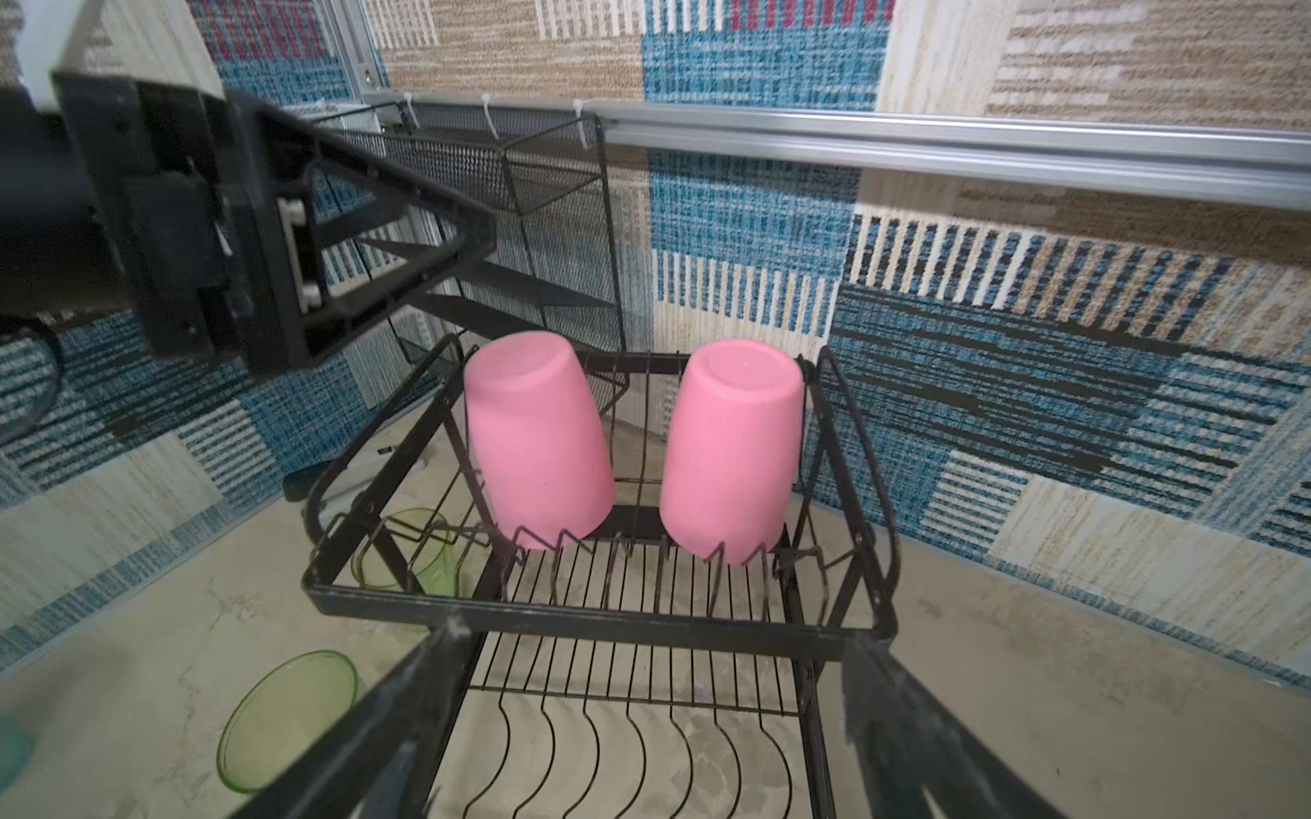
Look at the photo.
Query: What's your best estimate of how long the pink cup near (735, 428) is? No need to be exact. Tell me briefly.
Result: The longest side of the pink cup near (735, 428) is approximately 114mm.
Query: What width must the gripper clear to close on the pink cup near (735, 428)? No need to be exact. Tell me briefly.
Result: To fit around the pink cup near (735, 428), the fingers should spread 72mm.
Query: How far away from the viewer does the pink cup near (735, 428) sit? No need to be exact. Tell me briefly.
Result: The depth of the pink cup near (735, 428) is 232mm.
